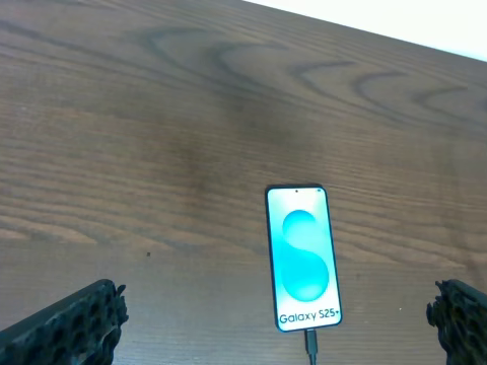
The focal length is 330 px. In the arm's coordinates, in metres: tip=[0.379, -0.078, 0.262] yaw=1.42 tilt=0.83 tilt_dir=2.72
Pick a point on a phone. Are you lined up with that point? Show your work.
Phone: at (300, 242)
Where the gripper would land if lowered vertically: (200, 295)
Gap right in the image: about 0.105 m
Gap up in the image: about 0.059 m
Image right, in the arm's axes = (cos(yaw), sin(yaw)) = (cos(1.42), sin(1.42)) = (0.150, 0.989)
Image up, in the arm's axes = (-sin(yaw), cos(yaw)) = (-0.989, 0.150)
Move = gap right * image right + gap up * image up = 0.105 * (0.150, 0.989) + 0.059 * (-0.989, 0.150) = (-0.043, 0.113) m
New position = tip + move = (0.379, -0.078) + (-0.043, 0.113) = (0.336, 0.035) m
Length of the move = sqrt((-0.043)^2 + 0.113^2) = 0.121 m
Lined up (within 0.02 m)? 0.121 >= 0.02, so no
